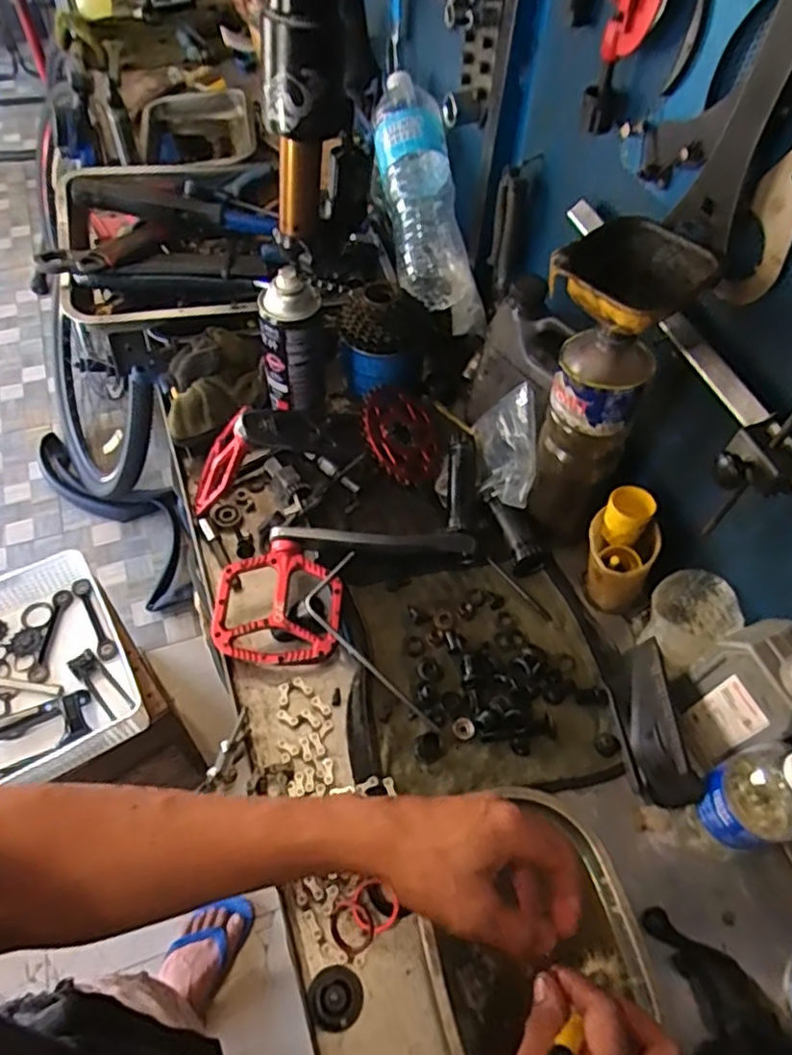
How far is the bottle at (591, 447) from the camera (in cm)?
61.9
